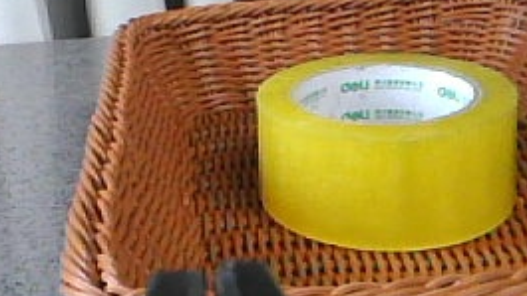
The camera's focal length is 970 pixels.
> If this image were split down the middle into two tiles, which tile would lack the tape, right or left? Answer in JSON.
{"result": "left"}
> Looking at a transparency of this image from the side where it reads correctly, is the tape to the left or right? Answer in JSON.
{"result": "right"}
